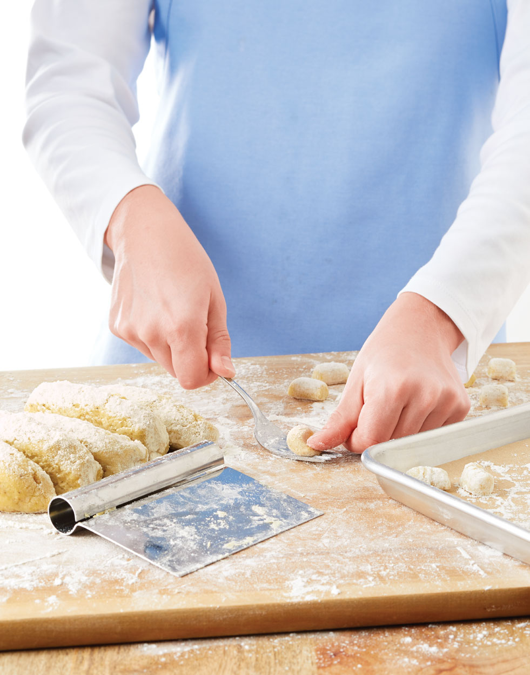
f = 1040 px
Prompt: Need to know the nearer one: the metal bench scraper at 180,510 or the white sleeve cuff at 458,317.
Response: metal bench scraper

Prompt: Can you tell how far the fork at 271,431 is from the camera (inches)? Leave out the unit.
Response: 27.0

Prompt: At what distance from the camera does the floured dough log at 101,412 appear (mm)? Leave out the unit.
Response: 666

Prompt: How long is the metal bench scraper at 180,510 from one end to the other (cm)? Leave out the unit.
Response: 15.0

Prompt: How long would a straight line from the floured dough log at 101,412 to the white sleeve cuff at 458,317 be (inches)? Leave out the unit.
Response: 9.4

